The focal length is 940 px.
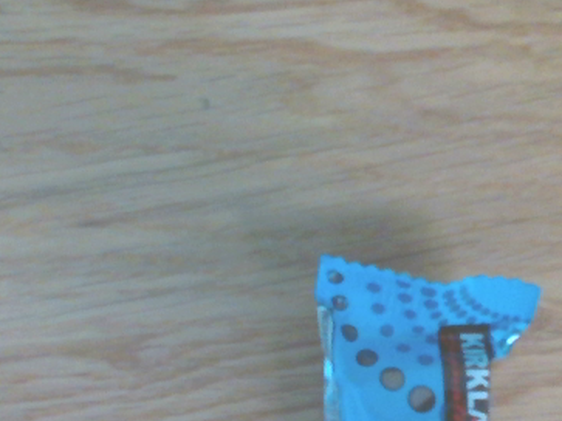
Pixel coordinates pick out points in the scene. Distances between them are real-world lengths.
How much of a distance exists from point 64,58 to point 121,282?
0.152ft

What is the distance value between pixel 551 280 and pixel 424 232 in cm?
2.7

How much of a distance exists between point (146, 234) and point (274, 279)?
0.090 ft

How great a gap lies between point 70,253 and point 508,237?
8.8 centimetres

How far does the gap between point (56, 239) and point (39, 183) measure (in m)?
0.01

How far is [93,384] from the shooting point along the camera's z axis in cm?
18.4

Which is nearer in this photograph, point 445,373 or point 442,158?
point 445,373

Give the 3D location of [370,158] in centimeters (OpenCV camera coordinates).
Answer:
(1.8, -1.0, 19.1)

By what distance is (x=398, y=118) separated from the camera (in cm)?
19.2

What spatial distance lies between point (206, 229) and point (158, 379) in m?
0.03

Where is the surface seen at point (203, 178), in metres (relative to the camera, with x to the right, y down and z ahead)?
(-0.016, -0.006, 0.188)

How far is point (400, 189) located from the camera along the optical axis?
19.1 cm

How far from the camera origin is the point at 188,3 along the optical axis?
0.624ft

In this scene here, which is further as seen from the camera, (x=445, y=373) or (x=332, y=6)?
(x=332, y=6)

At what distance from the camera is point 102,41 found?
0.19 meters

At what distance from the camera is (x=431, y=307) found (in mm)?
175

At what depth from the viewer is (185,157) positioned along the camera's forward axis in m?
0.19

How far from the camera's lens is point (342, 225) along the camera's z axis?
7.48 inches

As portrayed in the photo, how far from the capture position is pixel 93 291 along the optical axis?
185mm

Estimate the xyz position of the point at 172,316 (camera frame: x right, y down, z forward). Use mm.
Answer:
(-22, 21, 186)
